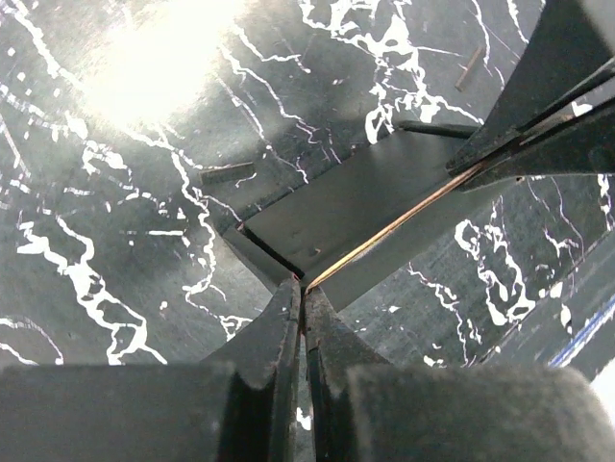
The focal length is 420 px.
which of the surface at 30,149 and the surface at 564,328 does the camera see from farther away
Reply in plain English.

That would be the surface at 564,328.

In this image, is the surface at 534,61 over 8.4 centimeters away from the camera? (yes/no)

yes

The surface at 564,328 is how far from the surface at 30,149? (Unit: centimeters) Reply in plain English.

Estimated: 41.3 centimeters.

Estimate the distance from the camera to the surface at 598,45. (Unit: centimeters) Reply in plain English.

About 8.6 centimeters from the camera.

i need the depth for the surface at 131,145
(Unit: centimeters) Reply in plain English.

21.0 centimeters or so.

